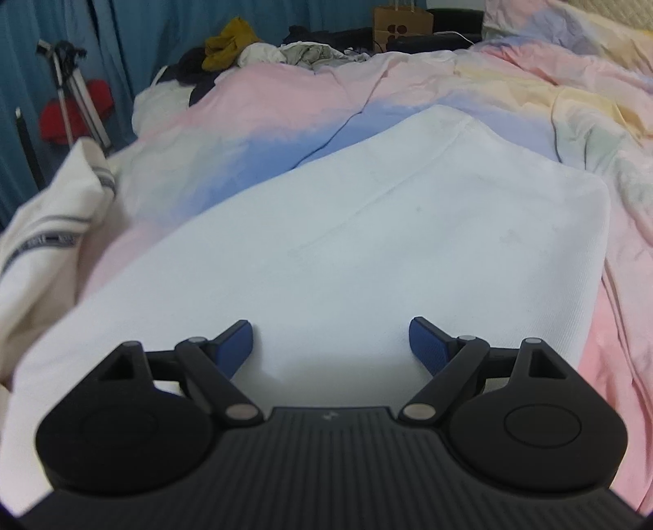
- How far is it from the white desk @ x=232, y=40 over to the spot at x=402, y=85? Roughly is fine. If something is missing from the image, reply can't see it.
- can't see it
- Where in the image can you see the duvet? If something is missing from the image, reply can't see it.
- x=265, y=106
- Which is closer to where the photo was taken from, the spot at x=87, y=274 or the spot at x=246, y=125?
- The spot at x=87, y=274
